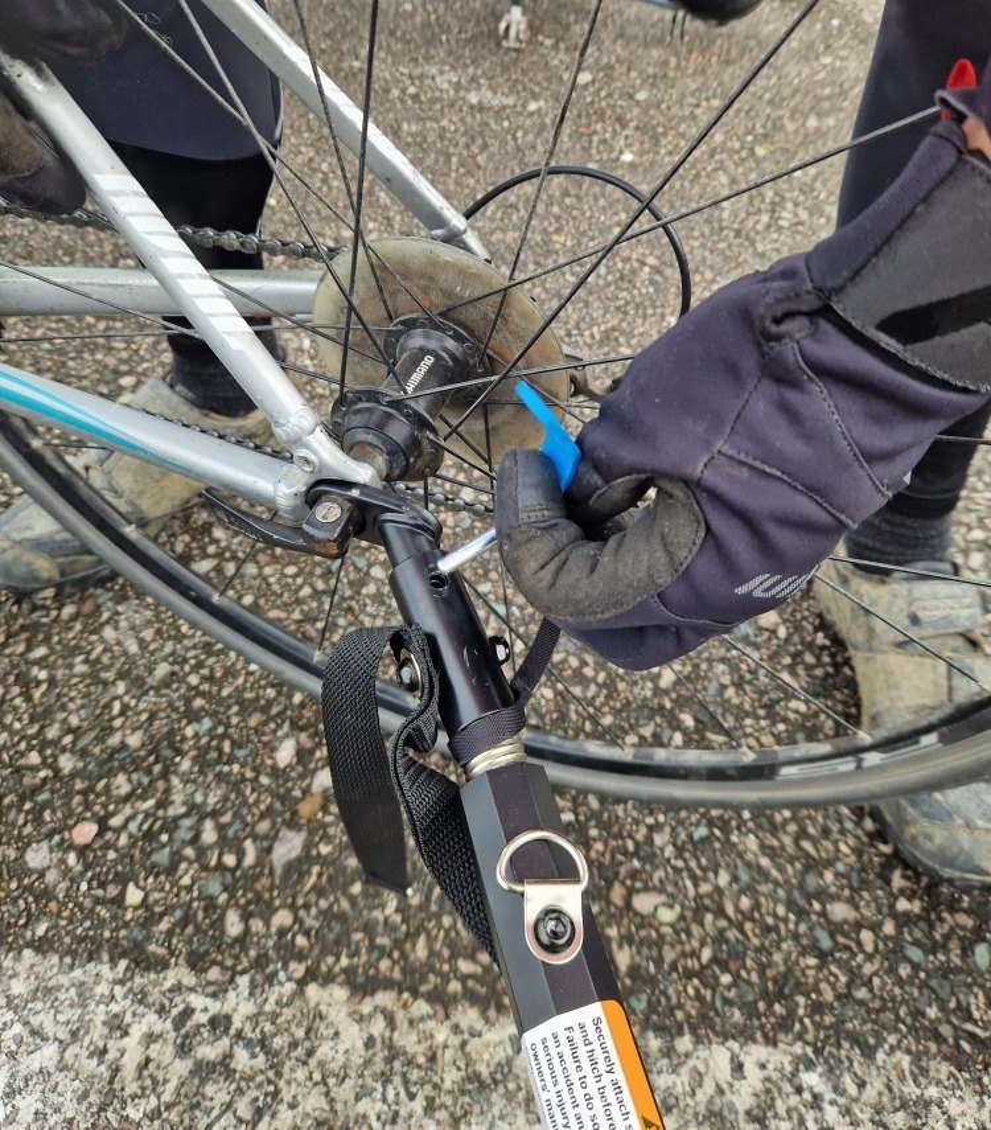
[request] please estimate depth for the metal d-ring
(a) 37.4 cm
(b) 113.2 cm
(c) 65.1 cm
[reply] (a) 37.4 cm
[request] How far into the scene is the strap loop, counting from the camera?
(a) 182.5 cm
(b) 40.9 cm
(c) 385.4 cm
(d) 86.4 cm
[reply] (b) 40.9 cm
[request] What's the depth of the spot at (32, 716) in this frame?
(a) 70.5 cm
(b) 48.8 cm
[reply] (a) 70.5 cm
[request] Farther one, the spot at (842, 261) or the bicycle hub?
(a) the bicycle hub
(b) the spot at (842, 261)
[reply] (a) the bicycle hub
